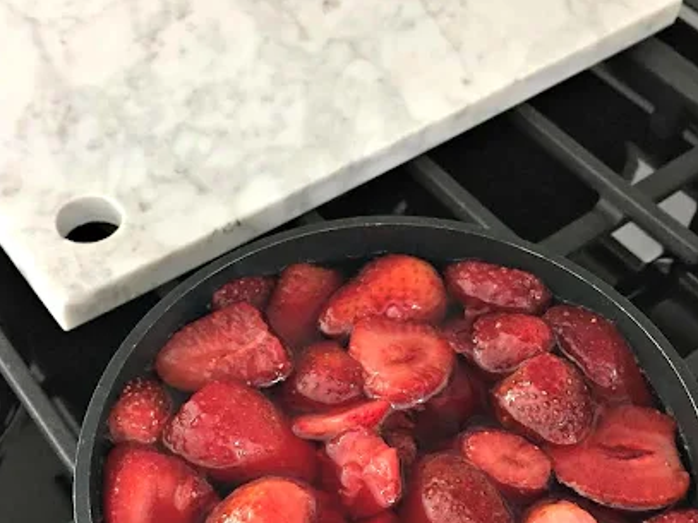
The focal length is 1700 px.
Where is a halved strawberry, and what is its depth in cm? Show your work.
Pixel: (239, 436)
Endpoints: (175, 415), (316, 462)
Apparent size = √((316 − 175)² + (462 − 415)²) = 149 px
Physical size ≈ 4.3 cm
Depth = focal length × physical size ÷ apparent size = 1700 × 4.3 ÷ 149 = 49.1 cm
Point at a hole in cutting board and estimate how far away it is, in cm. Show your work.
Pixel: (88, 220)
Endpoints: (55, 223), (122, 215)
Apparent size = √((122 − 55)² + (223 − 215)²) = 67 px
Physical size ≈ 2.4 cm
Depth = focal length × physical size ÷ apparent size = 1700 × 2.4 ÷ 67 = 60.9 cm
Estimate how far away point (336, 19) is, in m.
0.651
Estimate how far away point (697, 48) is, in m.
0.679
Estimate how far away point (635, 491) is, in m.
0.494
